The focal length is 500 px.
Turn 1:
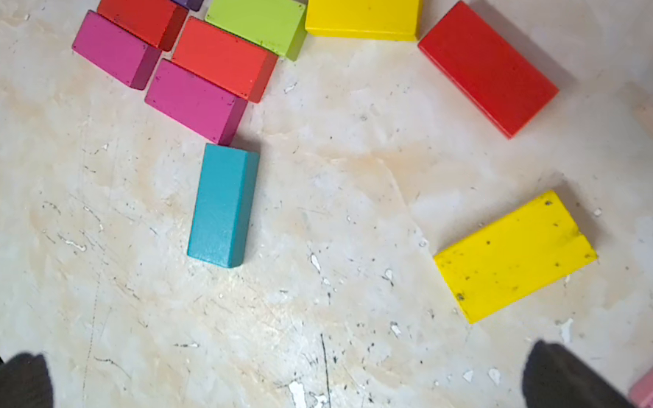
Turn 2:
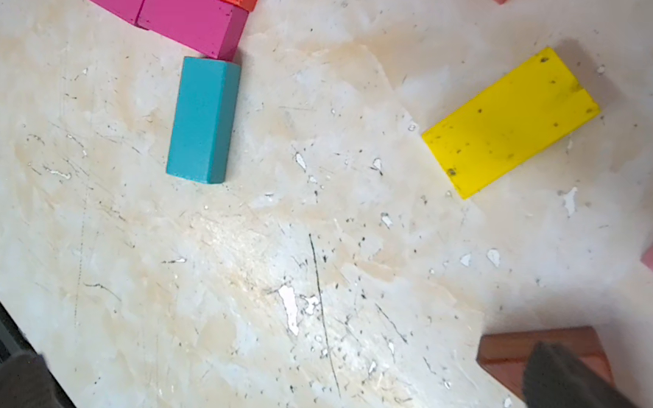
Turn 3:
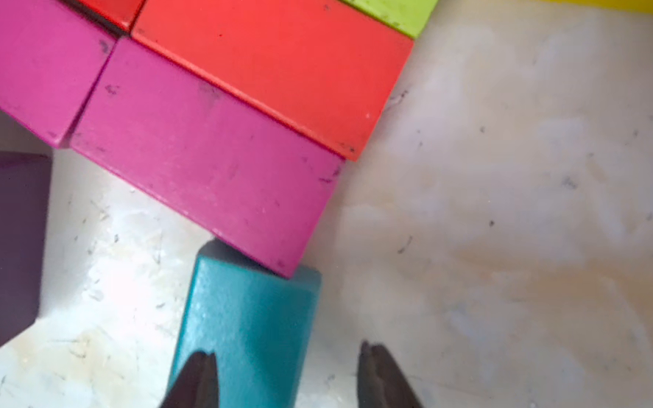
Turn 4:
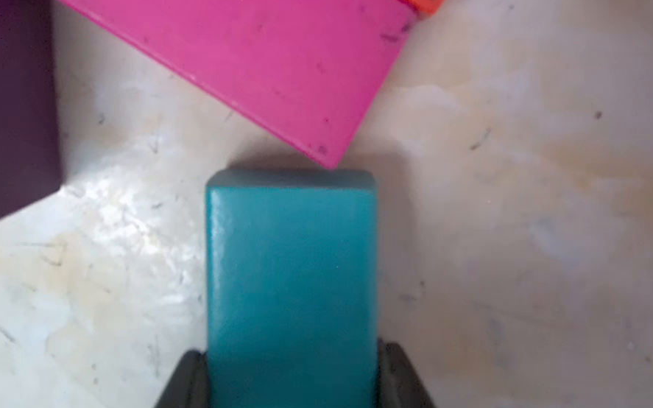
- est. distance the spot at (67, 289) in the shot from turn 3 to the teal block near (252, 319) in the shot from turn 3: 55 mm
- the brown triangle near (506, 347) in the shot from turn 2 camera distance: 211 mm
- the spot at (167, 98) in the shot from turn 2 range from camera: 281 mm
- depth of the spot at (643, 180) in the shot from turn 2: 206 mm
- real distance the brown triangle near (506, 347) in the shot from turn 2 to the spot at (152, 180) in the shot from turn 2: 197 mm
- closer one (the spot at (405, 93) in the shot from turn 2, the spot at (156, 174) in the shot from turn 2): the spot at (405, 93) in the shot from turn 2
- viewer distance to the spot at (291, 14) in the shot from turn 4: 78 mm
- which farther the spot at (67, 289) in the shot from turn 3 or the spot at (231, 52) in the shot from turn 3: the spot at (67, 289) in the shot from turn 3
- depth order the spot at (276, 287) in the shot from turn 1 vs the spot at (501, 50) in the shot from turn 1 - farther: the spot at (276, 287) in the shot from turn 1
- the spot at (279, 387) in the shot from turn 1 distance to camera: 289 mm
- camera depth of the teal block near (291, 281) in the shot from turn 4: 88 mm
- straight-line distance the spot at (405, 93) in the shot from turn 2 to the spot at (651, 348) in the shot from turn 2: 130 mm
